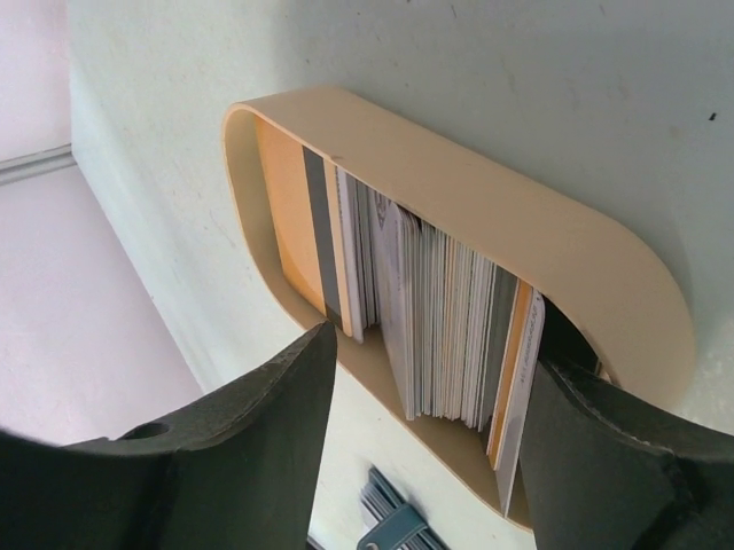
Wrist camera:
Operator: how much left or right till im lined up with the tan oval tray near <544, 235>
Robot: 31 mm right
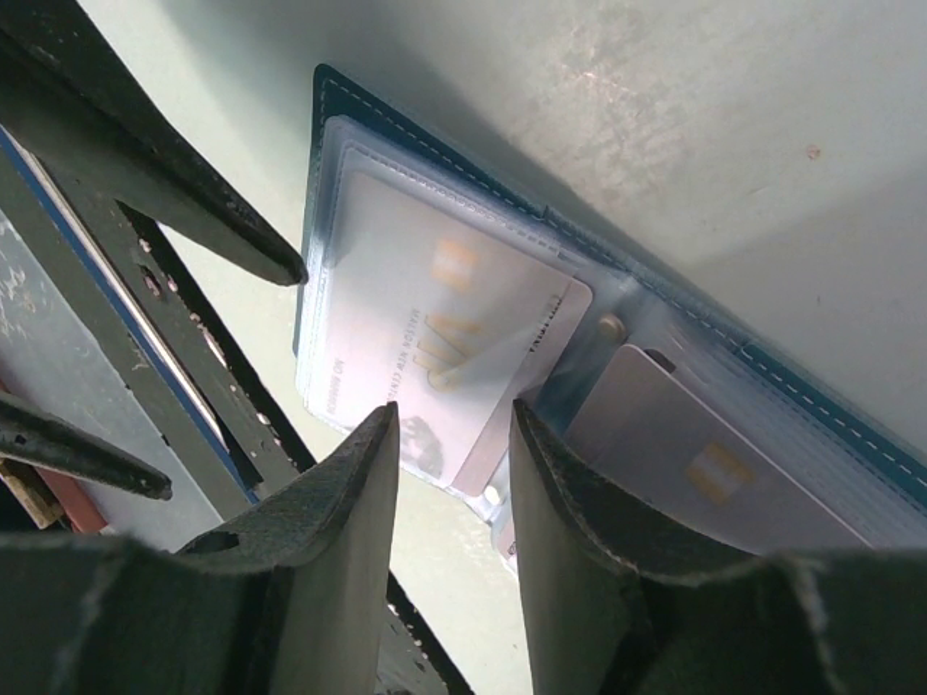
Operator: how much left or right till im lined up with the whitish credit card near <443, 300>
Robot: 2 mm left
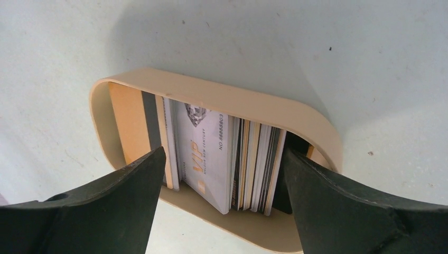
Operator: how much left or right till im lined up with the tan tray near <269, 231>
Robot: 33 mm right
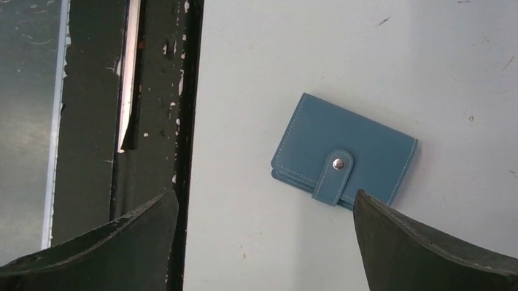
Operator: how much left or right till im lined up with the card holder near <343, 154>
Robot: 63 mm right
